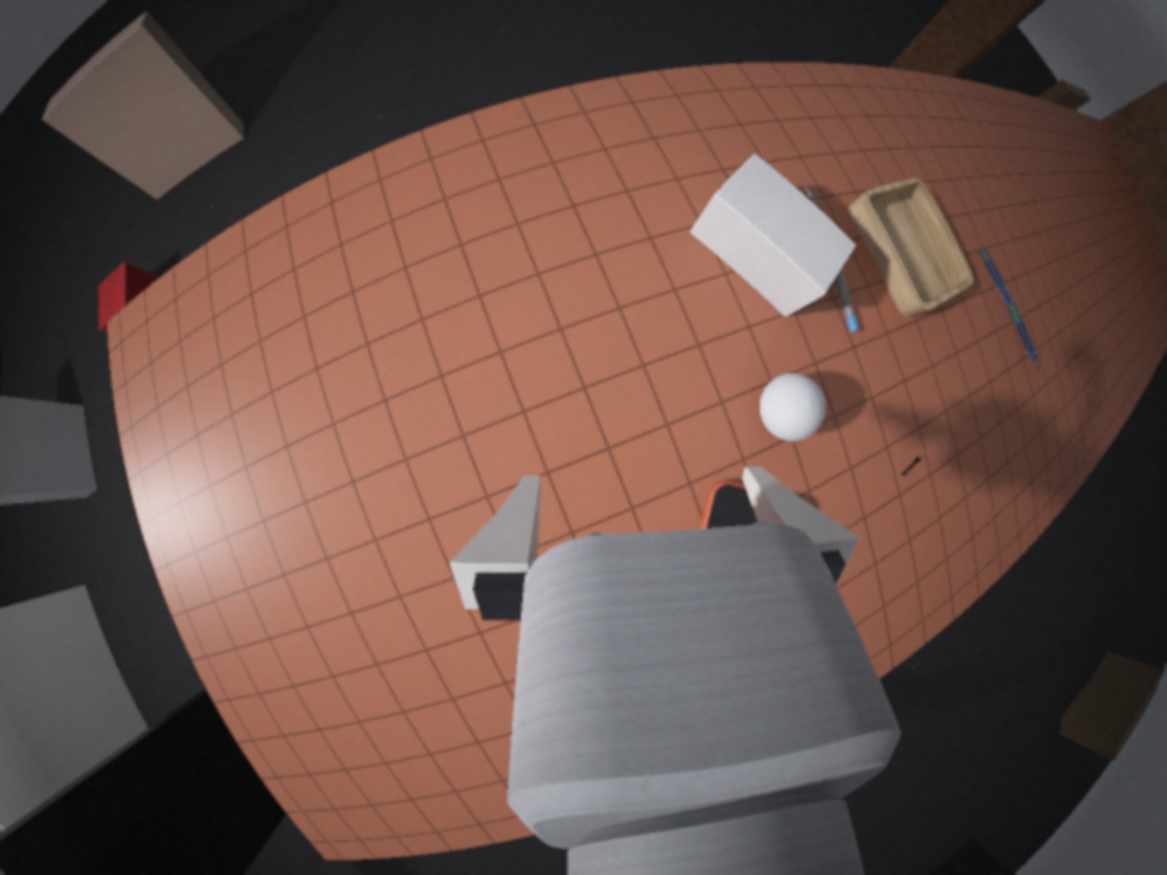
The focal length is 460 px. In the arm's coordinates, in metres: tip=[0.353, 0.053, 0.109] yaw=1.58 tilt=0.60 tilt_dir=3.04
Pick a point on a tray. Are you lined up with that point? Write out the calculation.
Tray: pixel (914, 245)
Where the gripper would land if it went straight down: (597, 464)
Gap right in the image ≈ 0.286 m
Gap up in the image ≈ 0.173 m
Image right, in the arm's axes = (cos(yaw), sin(yaw)) = (cos(1.58), sin(1.58)) = (-0.009, 1.000)
Image up, in the arm's axes = (-sin(yaw), cos(yaw)) = (-1.000, -0.009)
Move = gap right × image right + gap up × image up = 0.286 × (-0.009, 1.000) + 0.173 × (-1.000, -0.009) = (-0.176, 0.284) m
Target = tip + move = (0.353, 0.053) + (-0.176, 0.284) = (0.177, 0.337) m
Length of the move = √((-0.176)² + 0.284²) = 0.334 m
Lined up (within 0.02 m)? 0.334 ≥ 0.02, so no
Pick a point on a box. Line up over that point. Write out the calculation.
Box: pixel (774, 237)
Where the gripper would land if it went straight down: (597, 464)
Gap right in the image ≈ 0.105 m
Gap up in the image ≈ 0.130 m
Image right, in the arm's axes = (cos(yaw), sin(yaw)) = (cos(1.58), sin(1.58)) = (-0.009, 1.000)
Image up, in the arm's axes = (-sin(yaw), cos(yaw)) = (-1.000, -0.009)
Move = gap right × image right + gap up × image up = 0.105 × (-0.009, 1.000) + 0.130 × (-1.000, -0.009) = (-0.131, 0.104) m
Target = tip + move = (0.353, 0.053) + (-0.131, 0.104) = (0.222, 0.157) m
Length of the move = √((-0.131)² + 0.104²) = 0.167 m
Already lined up (within 0.02 m)? 0.167 ≥ 0.02, so no
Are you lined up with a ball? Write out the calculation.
Ball: pixel (792, 407)
Where the gripper would land if it went straight down: (597, 464)
Gap right in the image ≈ 0.112 m
Gap up in the image ≈ 0.029 m
Image right, in the arm's axes = (cos(yaw), sin(yaw)) = (cos(1.58), sin(1.58)) = (-0.009, 1.000)
Image up, in the arm's axes = (-sin(yaw), cos(yaw)) = (-1.000, -0.009)
Move = gap right × image right + gap up × image up = 0.112 × (-0.009, 1.000) + 0.029 × (-1.000, -0.009) = (-0.030, 0.112) m
Target = tip + move = (0.353, 0.053) + (-0.030, 0.112) = (0.323, 0.165) m
Length of the move = √((-0.030)² + 0.112²) = 0.116 m
Lined up (within 0.02 m)? 0.116 ≥ 0.02, so no
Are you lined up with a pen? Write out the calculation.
Pen: pixel (841, 287)
Where the gripper would land if it went straight down: (597, 464)
Gap right in the image ≈ 0.187 m
Gap up in the image ≈ 0.121 m
Image right, in the arm's axes = (cos(yaw), sin(yaw)) = (cos(1.58), sin(1.58)) = (-0.009, 1.000)
Image up, in the arm's axes = (-sin(yaw), cos(yaw)) = (-1.000, -0.009)
Move = gap right × image right + gap up × image up = 0.187 × (-0.009, 1.000) + 0.121 × (-1.000, -0.009) = (-0.123, 0.186) m
Target = tip + move = (0.353, 0.053) + (-0.123, 0.186) = (0.230, 0.239) m
Length of the move = √((-0.123)² + 0.186²) = 0.223 m
Lined up (within 0.02 m)? 0.223 ≥ 0.02, so no
